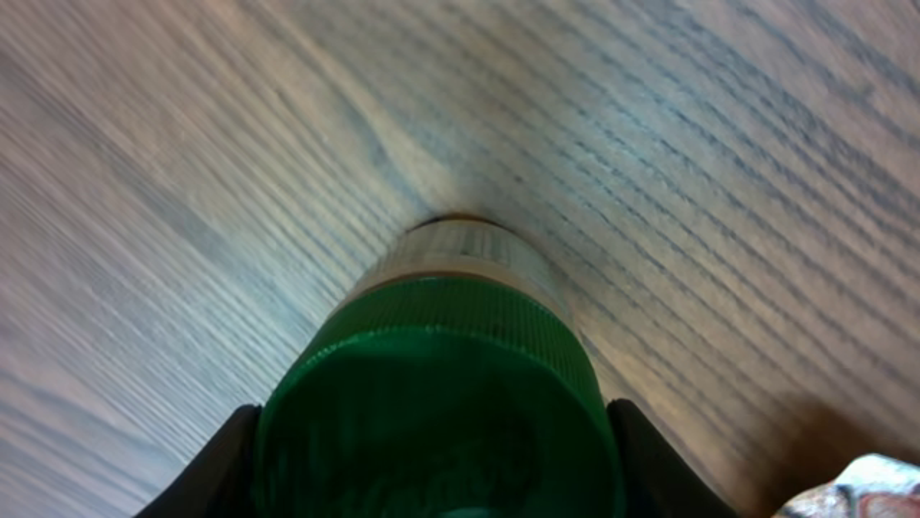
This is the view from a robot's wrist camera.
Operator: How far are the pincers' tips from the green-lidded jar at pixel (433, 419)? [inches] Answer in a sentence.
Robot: The green-lidded jar at pixel (433, 419) sits 1.0 in from the gripper's fingertips.
